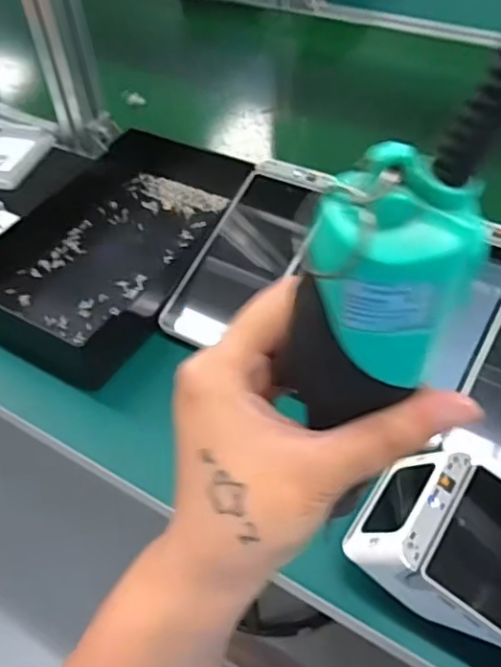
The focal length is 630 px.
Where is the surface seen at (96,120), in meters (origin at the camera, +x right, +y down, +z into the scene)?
(-0.169, -0.234, 0.692)

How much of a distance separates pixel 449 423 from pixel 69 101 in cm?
61.2

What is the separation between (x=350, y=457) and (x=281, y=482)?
23mm

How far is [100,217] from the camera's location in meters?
0.627

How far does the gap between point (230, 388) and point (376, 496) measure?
21.8cm

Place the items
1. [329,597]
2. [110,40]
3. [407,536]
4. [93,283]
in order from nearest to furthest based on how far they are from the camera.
[407,536]
[329,597]
[93,283]
[110,40]

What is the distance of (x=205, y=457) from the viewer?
7.80 inches

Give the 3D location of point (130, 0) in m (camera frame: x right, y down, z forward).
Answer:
(-0.201, -0.557, 1.063)

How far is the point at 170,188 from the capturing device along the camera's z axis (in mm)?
654

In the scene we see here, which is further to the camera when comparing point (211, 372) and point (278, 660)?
point (278, 660)

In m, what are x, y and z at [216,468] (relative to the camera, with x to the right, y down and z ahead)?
(-0.011, 0.043, 0.196)

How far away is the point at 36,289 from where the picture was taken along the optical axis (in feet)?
1.856

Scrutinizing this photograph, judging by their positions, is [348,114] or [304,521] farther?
[348,114]

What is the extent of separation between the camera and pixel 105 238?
60.9cm

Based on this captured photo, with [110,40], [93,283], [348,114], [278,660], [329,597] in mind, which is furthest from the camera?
[110,40]

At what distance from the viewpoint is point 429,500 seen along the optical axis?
1.120 ft

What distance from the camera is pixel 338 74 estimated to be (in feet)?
2.817

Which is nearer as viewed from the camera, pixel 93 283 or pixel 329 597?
pixel 329 597

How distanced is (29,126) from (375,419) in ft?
2.236

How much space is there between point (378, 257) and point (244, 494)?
89mm

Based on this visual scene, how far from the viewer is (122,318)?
48.0 cm

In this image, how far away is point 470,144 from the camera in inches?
5.40

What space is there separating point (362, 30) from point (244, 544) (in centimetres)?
82.9
